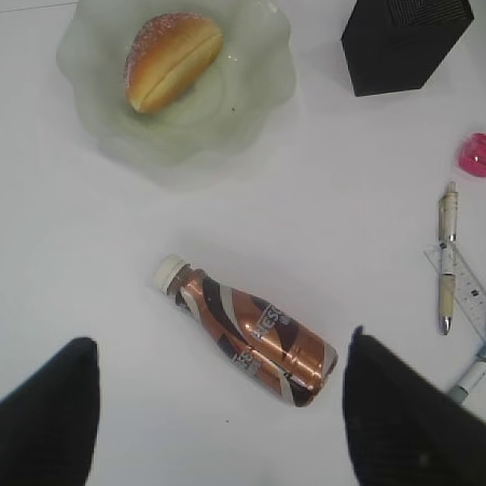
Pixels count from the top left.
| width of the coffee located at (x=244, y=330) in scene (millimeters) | 53 |
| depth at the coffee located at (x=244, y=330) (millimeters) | 422 |
